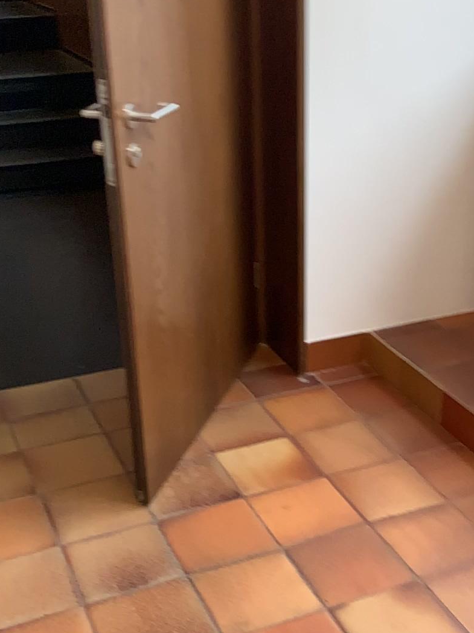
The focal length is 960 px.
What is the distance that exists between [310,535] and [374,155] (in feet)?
4.18

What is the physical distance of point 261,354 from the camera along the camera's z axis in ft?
10.9

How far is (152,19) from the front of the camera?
2278 millimetres

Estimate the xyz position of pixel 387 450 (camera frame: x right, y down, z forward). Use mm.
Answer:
(446, 393, 2808)

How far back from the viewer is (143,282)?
242 centimetres

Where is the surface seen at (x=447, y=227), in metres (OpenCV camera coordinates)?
(0.72, -0.30, 3.28)

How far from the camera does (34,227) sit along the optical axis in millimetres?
4812

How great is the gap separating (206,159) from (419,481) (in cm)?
110

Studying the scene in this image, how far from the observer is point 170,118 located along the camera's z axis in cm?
241

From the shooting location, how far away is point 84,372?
3.34 m

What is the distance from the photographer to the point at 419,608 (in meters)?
2.15

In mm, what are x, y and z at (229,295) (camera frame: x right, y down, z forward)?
(-23, -66, 3137)

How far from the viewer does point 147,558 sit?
235cm

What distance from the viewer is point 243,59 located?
293cm
